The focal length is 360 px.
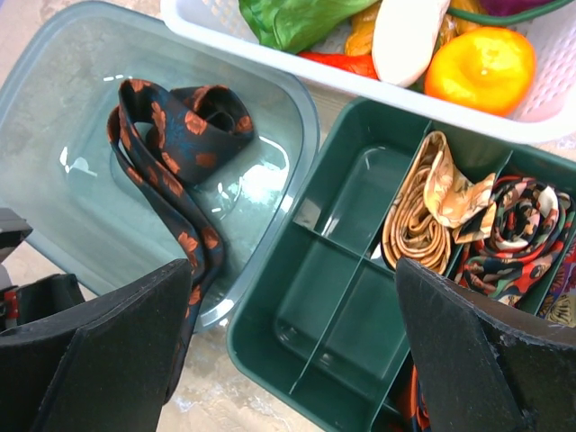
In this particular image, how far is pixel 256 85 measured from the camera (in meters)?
0.388

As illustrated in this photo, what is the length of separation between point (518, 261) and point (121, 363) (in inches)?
9.74

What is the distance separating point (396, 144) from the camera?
0.327 m

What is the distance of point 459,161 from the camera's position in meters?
0.290

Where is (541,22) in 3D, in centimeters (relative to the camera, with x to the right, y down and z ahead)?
(20.4, -16.5, 29.0)

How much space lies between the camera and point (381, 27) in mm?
289

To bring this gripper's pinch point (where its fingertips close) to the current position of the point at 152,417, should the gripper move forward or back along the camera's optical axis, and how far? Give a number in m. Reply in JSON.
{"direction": "back", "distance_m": 0.040}

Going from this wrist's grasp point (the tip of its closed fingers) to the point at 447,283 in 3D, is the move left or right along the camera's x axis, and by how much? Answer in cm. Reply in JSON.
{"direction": "right", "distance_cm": 5.0}

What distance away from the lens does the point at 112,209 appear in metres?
0.417

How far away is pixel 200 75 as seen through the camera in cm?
41.6

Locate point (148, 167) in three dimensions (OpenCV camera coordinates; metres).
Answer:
(-0.152, -0.056, 0.365)

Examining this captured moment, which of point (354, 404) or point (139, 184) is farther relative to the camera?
point (139, 184)

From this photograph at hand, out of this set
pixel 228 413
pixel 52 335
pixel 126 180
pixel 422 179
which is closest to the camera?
pixel 52 335

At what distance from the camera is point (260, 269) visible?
0.268 metres

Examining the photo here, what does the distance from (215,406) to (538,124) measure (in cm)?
36.1

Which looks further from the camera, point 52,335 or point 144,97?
point 144,97

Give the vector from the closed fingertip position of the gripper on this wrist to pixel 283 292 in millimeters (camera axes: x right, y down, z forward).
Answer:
(-10, 48, 183)

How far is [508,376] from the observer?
70 millimetres

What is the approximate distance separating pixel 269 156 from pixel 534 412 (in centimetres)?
33.6

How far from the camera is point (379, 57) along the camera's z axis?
28.8 centimetres

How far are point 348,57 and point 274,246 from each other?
7.79 inches

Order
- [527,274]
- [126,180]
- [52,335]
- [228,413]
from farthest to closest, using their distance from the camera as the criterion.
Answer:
1. [126,180]
2. [228,413]
3. [527,274]
4. [52,335]

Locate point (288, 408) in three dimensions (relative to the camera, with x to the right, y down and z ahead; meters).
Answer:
(-0.006, 0.175, 0.330)

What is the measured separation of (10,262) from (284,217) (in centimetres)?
39.7

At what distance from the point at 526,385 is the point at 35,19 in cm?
69.0

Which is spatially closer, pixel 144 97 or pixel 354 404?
pixel 354 404

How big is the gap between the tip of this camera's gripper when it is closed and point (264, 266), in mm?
122
